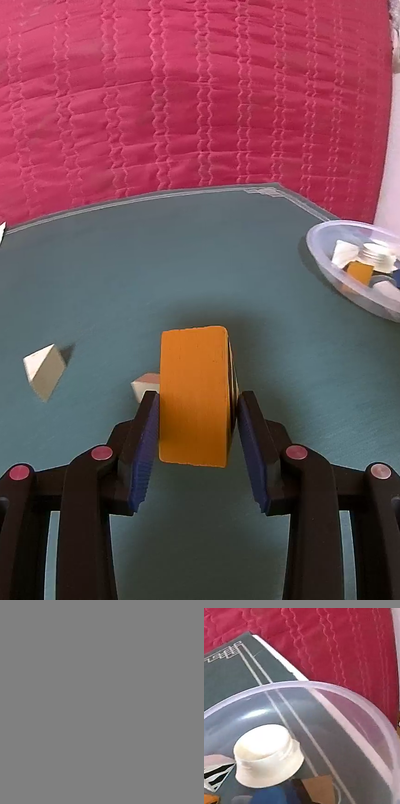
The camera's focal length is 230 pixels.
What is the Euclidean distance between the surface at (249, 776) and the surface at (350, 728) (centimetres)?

around 10.2 centimetres

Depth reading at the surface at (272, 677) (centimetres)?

around 32.6 centimetres

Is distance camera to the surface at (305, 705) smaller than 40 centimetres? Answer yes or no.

yes

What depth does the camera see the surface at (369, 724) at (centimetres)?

around 18.1 centimetres

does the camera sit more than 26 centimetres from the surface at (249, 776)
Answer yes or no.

no

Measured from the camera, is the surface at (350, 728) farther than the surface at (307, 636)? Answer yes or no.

no

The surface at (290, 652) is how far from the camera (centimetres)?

around 61.9 centimetres

